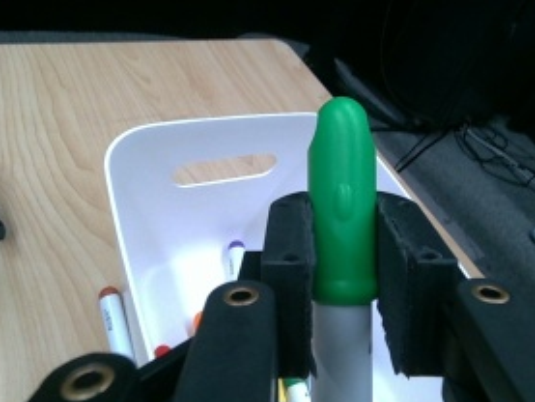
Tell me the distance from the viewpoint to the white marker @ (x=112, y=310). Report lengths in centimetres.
About 31.0 centimetres from the camera.
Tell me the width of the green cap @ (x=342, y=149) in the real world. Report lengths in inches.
It measures about 0.6 inches.
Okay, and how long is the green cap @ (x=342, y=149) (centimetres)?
About 5.2 centimetres.
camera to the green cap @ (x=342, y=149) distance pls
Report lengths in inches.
4.0 inches, roughly.
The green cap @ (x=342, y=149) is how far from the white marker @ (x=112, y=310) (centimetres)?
It's about 27.5 centimetres.
